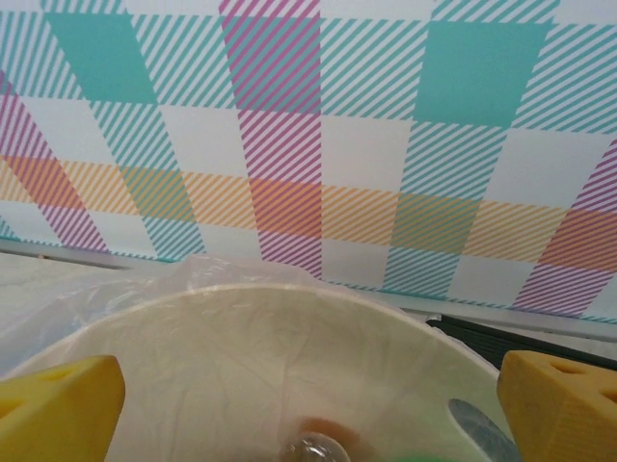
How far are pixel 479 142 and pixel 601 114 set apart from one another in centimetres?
9.5

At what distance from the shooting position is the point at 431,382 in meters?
0.176

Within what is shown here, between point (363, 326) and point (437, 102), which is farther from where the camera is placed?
point (437, 102)

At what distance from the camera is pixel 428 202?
423 mm

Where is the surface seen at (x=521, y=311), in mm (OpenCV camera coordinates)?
(300, 110, 520)

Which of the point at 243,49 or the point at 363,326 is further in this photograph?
the point at 243,49

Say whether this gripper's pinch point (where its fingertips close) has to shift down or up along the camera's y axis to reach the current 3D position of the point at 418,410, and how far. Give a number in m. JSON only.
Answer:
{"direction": "down", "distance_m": 0.057}

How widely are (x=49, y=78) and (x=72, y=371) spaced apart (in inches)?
17.24

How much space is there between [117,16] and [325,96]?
20.3 cm

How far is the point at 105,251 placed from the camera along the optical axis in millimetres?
619

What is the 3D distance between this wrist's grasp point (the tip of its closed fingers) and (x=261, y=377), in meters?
0.153

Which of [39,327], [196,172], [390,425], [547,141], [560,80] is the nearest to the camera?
[39,327]

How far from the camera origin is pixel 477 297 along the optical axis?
51.9 cm

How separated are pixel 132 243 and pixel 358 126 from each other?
405 mm

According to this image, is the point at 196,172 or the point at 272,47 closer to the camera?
the point at 272,47

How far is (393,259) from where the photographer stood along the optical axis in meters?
0.499

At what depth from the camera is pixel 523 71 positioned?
30.7 cm

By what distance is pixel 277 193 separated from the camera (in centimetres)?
45.7

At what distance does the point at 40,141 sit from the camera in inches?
18.63

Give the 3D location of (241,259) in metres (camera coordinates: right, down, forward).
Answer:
(-0.092, 0.040, 0.561)

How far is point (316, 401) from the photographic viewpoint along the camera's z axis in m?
0.246

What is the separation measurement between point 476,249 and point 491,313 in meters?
0.121

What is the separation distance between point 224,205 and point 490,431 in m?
0.395

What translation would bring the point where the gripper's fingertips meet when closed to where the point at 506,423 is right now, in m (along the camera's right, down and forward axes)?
(0.080, 0.042, 0.058)

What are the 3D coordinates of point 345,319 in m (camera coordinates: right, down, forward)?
(0.020, 0.041, 0.181)

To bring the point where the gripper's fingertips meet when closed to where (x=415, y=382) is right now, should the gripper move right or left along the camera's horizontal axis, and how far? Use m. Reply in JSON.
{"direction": "right", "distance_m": 0.053}

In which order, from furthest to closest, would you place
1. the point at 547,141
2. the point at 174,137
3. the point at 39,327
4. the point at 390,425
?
the point at 174,137, the point at 547,141, the point at 390,425, the point at 39,327
